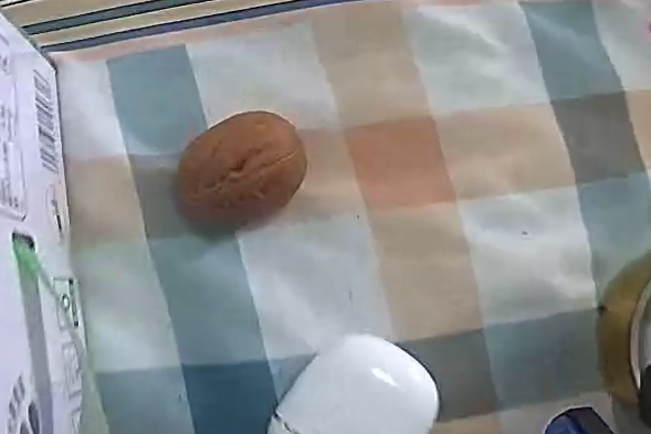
With the walnut as reference, answer right or left: where is the white earbud case at (352, 432) in the image? right
As seen in the frame, should the white earbud case at (352, 432) be carried up or down to reach the walnut? up
Based on the photo, is the walnut too wide to grip with fingers that open to 0.022 m? True or false? True
